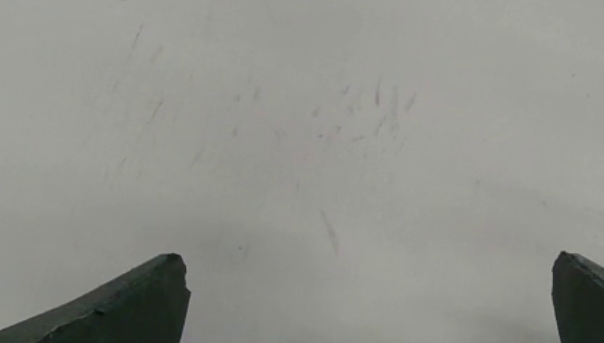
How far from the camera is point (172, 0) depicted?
1.274 feet

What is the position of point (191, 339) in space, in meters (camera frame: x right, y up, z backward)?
(-0.056, -0.087, -0.325)

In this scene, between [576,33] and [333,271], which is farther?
[576,33]

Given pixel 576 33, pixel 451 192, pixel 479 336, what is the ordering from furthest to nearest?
pixel 576 33, pixel 451 192, pixel 479 336

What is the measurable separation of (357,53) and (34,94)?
0.186m

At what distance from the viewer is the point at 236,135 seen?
360 millimetres

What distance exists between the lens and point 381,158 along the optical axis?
1.168 feet

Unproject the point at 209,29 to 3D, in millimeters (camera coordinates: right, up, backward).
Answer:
(-54, 85, -382)

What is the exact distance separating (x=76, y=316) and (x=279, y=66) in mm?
285

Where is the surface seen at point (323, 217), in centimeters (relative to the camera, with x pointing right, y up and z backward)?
(1.3, -2.6, -34.5)

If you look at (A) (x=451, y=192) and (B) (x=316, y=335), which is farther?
(A) (x=451, y=192)

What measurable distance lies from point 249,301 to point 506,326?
0.460 feet

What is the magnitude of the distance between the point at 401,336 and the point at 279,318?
2.59 inches

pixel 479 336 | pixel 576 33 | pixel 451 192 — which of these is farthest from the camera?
pixel 576 33

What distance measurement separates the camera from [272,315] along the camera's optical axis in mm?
328

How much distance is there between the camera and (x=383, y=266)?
336 millimetres

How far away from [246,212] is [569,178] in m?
0.190

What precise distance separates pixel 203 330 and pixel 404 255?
114mm

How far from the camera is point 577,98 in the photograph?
14.50 inches

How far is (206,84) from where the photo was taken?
14.58 inches

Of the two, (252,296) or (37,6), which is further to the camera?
(37,6)

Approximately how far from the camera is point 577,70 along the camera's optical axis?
37.4 cm

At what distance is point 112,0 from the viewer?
38.8 centimetres
